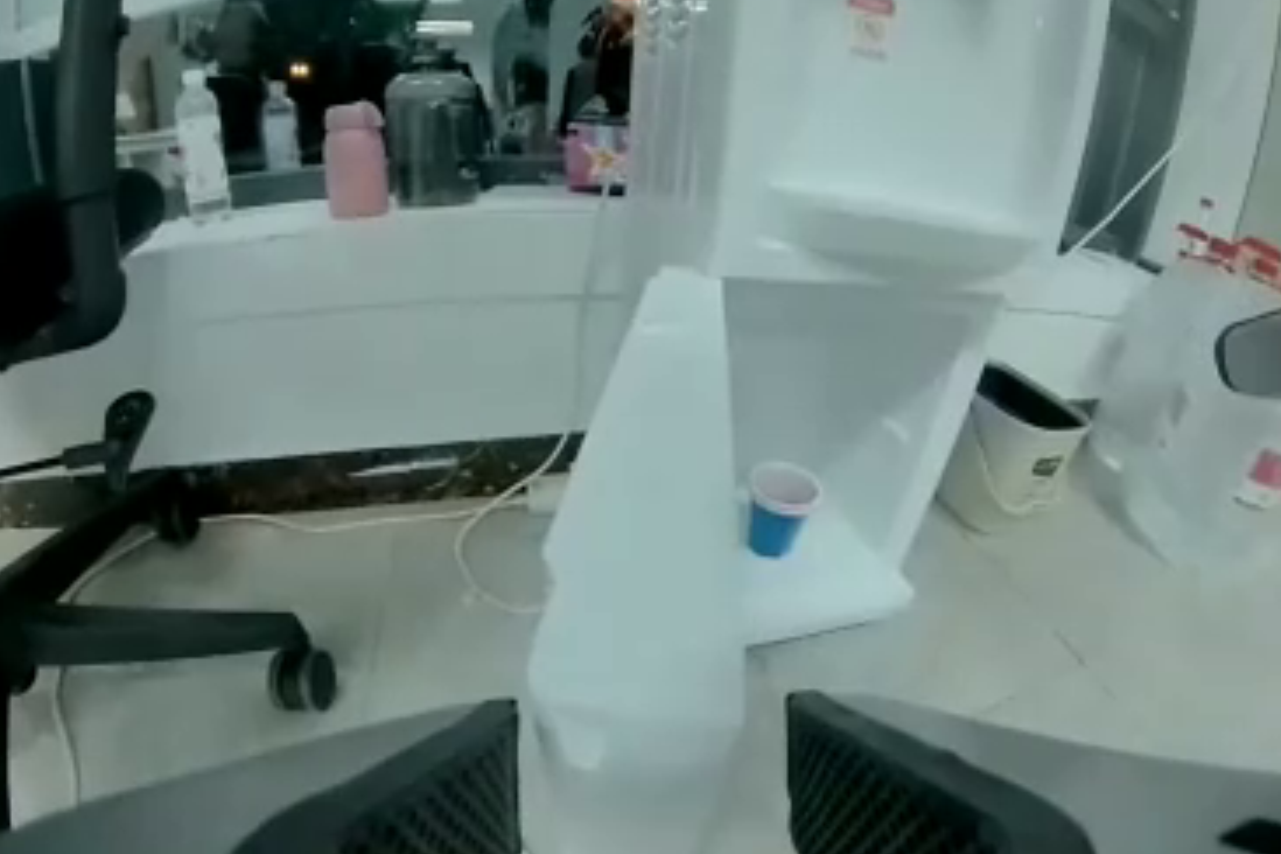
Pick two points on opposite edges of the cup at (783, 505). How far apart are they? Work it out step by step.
Physical size ≈ 10.0 cm
Edges: (781, 558), (786, 464)
Size in pixels = √((786 − 781)² + (558 − 464)²) = 94 px
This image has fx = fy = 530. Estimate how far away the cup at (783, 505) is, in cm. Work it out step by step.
Distance from the camera = focal length × physical size / size in pixels = 530 × 10.0 / 94 = 56.4 cm
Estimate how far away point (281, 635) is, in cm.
40.9
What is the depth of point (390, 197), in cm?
64.6
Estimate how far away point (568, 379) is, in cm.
66.0
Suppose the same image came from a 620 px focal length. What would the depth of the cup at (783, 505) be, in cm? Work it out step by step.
Distance from the camera = focal length × physical size / size in pixels = 620 × 10.0 / 94 = 66.0 cm
